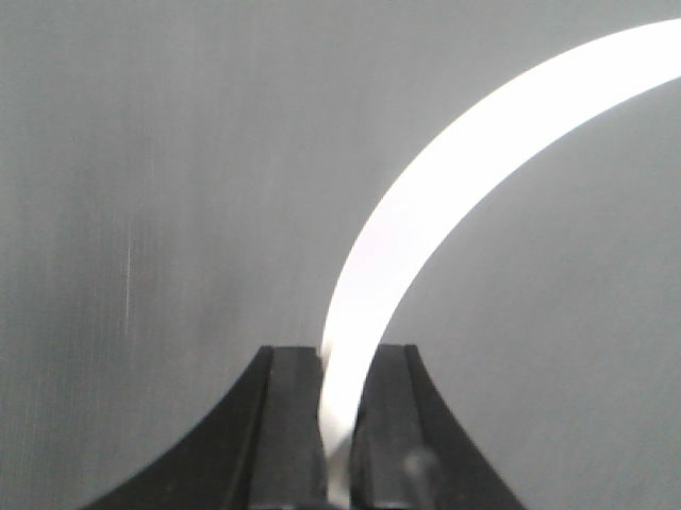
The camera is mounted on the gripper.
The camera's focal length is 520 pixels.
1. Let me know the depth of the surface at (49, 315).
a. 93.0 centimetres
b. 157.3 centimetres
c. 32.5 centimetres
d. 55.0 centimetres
c
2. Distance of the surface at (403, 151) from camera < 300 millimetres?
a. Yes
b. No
b
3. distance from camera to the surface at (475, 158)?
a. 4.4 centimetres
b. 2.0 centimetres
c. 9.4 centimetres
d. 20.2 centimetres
c
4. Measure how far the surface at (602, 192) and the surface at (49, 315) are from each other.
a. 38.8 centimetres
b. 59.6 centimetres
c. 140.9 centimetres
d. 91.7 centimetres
a
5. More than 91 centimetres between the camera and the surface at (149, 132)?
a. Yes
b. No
b
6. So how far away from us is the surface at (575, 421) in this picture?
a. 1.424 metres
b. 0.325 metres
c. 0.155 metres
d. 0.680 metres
b
